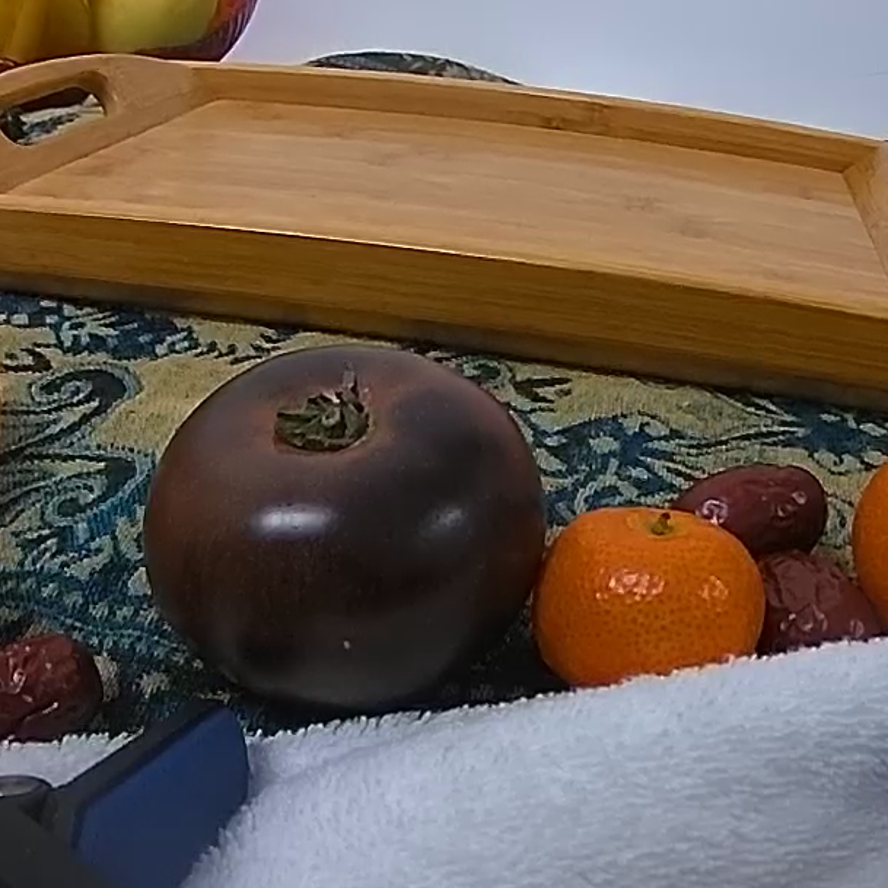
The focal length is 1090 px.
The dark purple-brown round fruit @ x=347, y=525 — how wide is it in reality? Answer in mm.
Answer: Measured across, the dark purple-brown round fruit @ x=347, y=525 comes to 62 mm.
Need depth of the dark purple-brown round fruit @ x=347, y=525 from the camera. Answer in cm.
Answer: The distance from the camera to the dark purple-brown round fruit @ x=347, y=525 is 15.2 cm.
